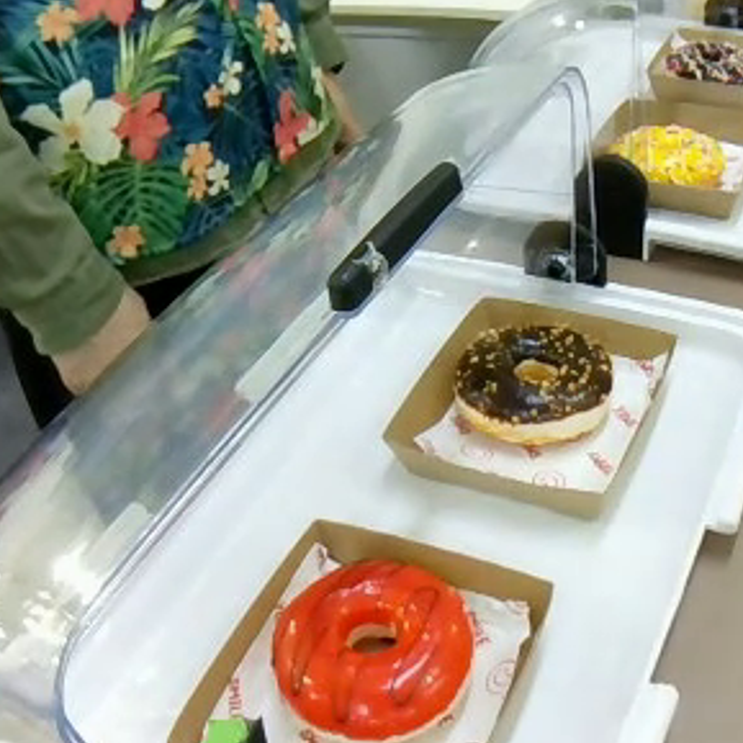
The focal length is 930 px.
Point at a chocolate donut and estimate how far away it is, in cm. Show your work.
Position in the image: (533, 381)
Edge pixels: (456, 385), (610, 385)
Size in the image = 610 − 456 = 154 px
True size ≈ 9.1 cm
Depth = focal length × true size / size in the image = 930 × 9.1 / 154 = 55.0 cm
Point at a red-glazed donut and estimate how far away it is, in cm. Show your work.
Position in the image: (371, 644)
Edge pixels: (273, 651), (471, 651)
Size in the image = 471 − 273 = 198 px
True size ≈ 9.3 cm
Depth = focal length × true size / size in the image = 930 × 9.3 / 198 = 43.7 cm
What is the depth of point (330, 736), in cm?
40.0
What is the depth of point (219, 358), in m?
0.344
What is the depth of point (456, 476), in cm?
51.6
